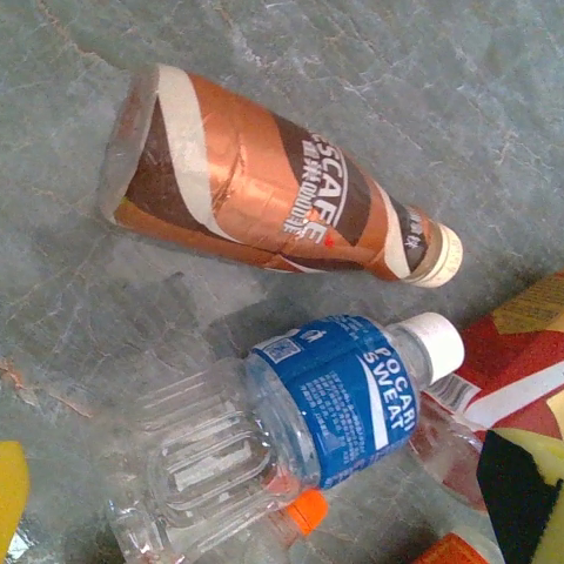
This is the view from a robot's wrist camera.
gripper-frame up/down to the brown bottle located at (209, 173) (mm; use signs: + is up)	41
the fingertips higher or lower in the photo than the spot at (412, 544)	higher
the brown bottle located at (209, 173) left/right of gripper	left
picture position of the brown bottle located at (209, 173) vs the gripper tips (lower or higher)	higher
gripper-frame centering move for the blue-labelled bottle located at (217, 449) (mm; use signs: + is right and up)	-11, -49
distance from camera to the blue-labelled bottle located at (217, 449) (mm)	160
